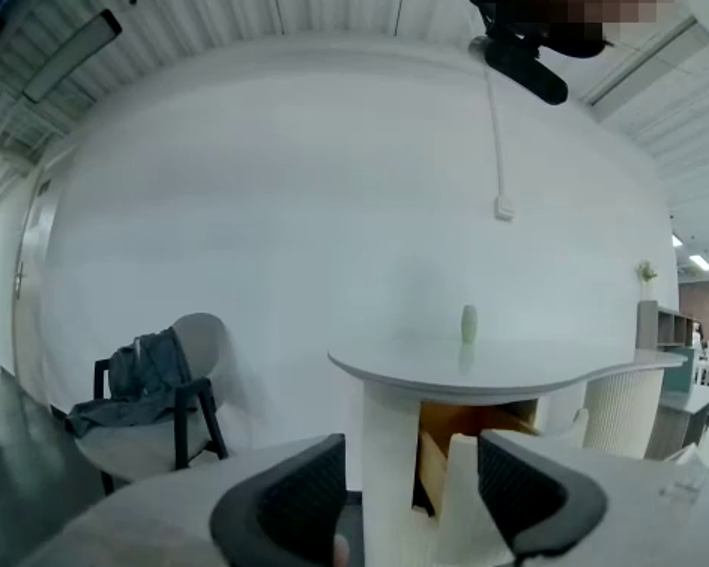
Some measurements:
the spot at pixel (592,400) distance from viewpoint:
44.2 centimeters
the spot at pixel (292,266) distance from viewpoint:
86.1 centimeters
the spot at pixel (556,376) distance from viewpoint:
20.8 centimeters
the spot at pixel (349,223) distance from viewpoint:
87.2 centimeters
